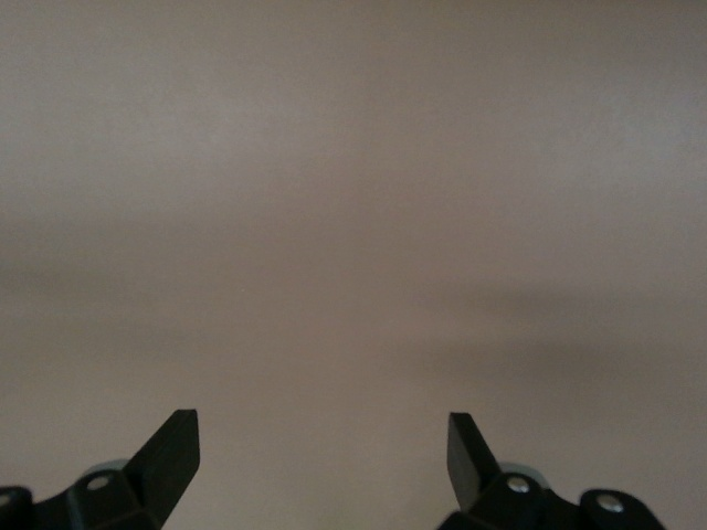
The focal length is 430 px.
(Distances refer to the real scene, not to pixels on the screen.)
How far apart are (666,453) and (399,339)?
0.386m

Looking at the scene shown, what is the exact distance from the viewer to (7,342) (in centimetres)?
57.5

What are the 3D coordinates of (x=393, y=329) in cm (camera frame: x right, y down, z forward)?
(4.8, 8.1, 55.1)

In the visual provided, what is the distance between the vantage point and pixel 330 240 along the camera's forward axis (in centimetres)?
53.5

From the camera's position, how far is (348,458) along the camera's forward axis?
583 mm

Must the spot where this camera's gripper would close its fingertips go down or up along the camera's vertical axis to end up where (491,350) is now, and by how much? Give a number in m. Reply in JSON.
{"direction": "down", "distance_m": 0.048}

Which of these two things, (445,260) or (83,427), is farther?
(83,427)

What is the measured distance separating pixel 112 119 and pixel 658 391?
30.30 inches

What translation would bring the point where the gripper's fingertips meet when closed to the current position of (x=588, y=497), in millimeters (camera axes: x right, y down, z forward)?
(65, -6, -65)

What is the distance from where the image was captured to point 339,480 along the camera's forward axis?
1.935ft

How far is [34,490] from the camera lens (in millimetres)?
613

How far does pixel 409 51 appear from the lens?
49.2 centimetres

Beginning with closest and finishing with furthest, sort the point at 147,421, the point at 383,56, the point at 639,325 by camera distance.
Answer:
the point at 383,56, the point at 639,325, the point at 147,421

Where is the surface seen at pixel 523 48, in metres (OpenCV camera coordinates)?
(0.192, -0.252, 0.487)

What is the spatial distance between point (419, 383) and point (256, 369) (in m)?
0.216

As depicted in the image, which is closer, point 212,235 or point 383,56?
point 383,56

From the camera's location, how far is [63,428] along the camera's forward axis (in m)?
0.594

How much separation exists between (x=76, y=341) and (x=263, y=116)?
15.39 inches

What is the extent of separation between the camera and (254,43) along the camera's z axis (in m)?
0.496

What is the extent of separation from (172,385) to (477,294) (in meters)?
0.423

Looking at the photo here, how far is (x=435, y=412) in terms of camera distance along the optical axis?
0.566m

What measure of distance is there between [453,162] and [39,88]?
1.669 ft

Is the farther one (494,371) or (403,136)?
(494,371)

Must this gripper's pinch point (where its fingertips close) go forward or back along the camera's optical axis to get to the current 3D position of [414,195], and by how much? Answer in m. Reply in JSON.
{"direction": "forward", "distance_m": 0.358}

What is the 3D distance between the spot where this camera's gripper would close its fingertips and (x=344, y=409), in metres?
0.428

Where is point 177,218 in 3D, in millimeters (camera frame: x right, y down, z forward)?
(-225, -61, 536)

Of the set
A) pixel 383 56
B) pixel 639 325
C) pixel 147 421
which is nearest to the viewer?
pixel 383 56
